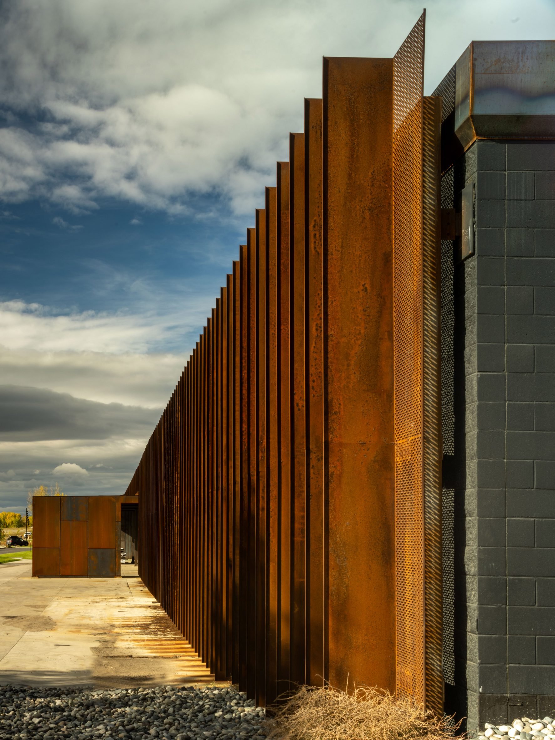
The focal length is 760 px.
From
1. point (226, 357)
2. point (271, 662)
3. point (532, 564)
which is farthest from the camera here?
point (226, 357)

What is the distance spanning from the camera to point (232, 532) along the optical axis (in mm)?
8375

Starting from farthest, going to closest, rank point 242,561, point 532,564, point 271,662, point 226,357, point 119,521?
point 119,521, point 226,357, point 242,561, point 271,662, point 532,564

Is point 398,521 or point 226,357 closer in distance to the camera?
point 398,521

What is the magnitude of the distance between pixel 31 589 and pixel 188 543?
38.8 ft

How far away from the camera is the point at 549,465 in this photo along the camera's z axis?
212 inches

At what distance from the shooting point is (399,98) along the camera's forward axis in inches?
239

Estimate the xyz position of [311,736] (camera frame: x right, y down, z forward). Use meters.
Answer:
(0.24, 2.55, 5.30)

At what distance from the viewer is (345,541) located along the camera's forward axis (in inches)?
234

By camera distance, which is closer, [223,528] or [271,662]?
[271,662]

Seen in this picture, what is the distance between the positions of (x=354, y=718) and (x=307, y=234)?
380cm

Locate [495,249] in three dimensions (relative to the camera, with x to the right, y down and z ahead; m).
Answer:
(1.59, -0.89, 5.56)

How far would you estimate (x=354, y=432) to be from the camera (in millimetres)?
6027

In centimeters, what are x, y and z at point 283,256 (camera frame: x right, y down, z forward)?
(5, -103, 691)

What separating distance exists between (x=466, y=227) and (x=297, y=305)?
1.67 metres

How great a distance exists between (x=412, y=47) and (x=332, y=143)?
3.08 ft

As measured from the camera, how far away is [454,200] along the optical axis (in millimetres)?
5914

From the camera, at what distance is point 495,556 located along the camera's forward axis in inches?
209

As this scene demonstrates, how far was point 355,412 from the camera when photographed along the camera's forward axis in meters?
6.04

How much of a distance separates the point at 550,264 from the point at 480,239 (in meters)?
0.54

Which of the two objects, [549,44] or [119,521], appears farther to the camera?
[119,521]

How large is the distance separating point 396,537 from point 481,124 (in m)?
3.15

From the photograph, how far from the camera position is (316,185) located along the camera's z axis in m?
6.50
